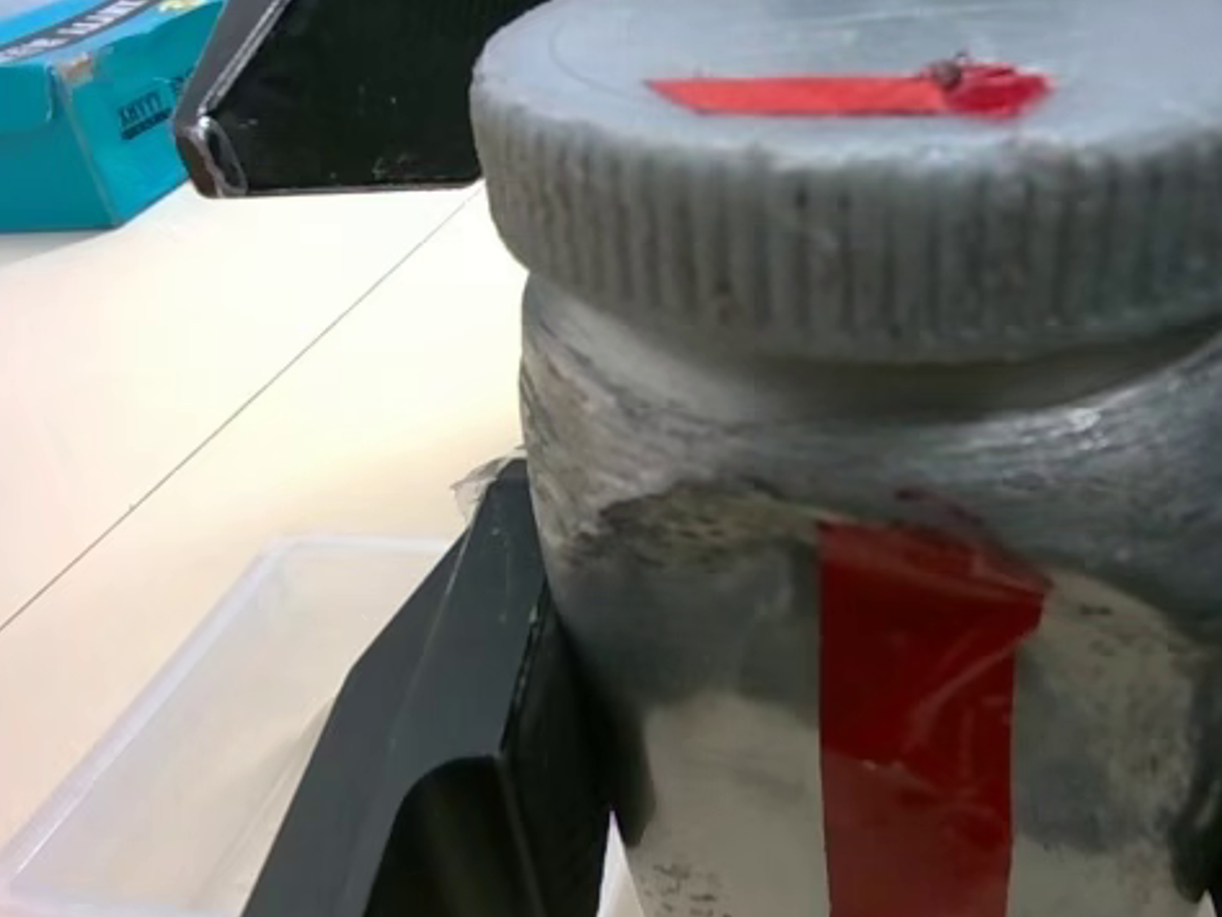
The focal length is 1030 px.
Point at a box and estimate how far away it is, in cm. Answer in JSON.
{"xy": [50, 102], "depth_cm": 55.1}
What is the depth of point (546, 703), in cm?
6.5
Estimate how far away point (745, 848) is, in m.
0.068
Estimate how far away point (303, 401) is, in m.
0.420
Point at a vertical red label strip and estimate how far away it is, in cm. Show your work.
Location: (923, 610)
Endpoints: (822, 755), (1011, 755)
Apparent size = 1011 − 822 = 189 px
Real size ≈ 1.1 cm
Depth = focal length × real size / apparent size = 1030 × 1.1 / 189 = 6.0 cm
